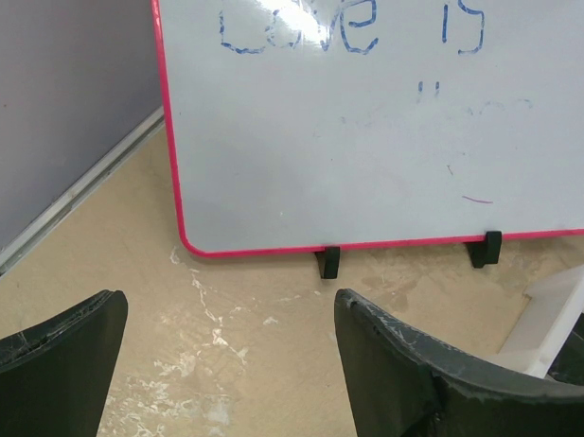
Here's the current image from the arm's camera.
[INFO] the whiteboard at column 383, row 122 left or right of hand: right
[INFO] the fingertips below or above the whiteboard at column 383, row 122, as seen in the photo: below
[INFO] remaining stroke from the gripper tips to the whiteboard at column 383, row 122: 8 in
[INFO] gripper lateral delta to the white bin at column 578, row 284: right 10 in
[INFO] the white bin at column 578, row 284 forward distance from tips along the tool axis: 4 in
